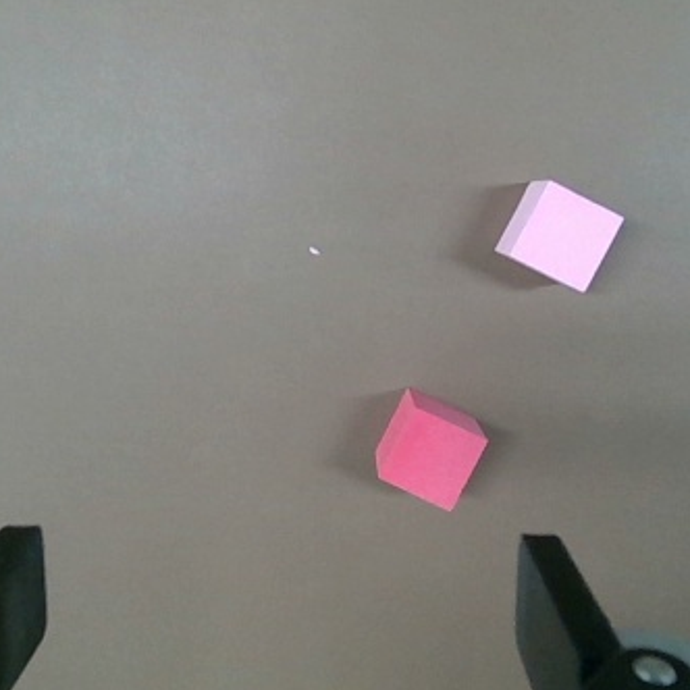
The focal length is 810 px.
For alignment with the red block seen at (431,445), would you move the gripper left or right?
1) right
2) left
1

What is the forward (approach-axis) distance from the jaw tips to the red block seen at (431,445)?
1) 413 mm
2) 612 mm
3) 278 mm
4) 909 mm
1

